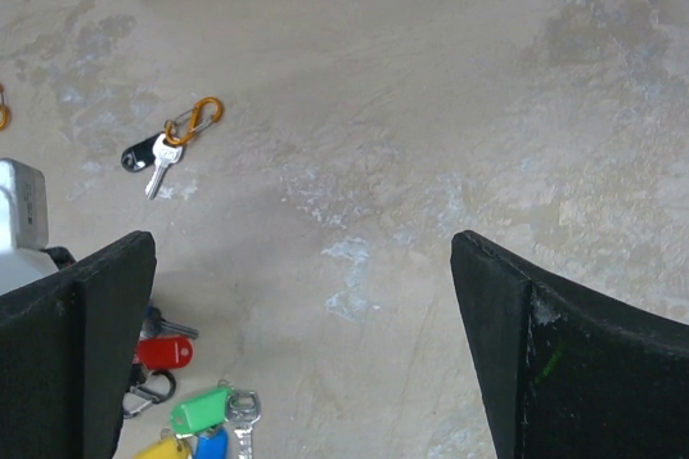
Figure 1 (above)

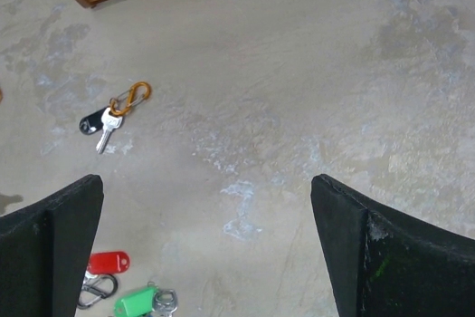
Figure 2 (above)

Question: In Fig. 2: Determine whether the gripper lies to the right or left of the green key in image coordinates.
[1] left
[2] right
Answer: [2]

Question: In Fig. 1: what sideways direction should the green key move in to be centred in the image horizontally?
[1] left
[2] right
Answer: [2]

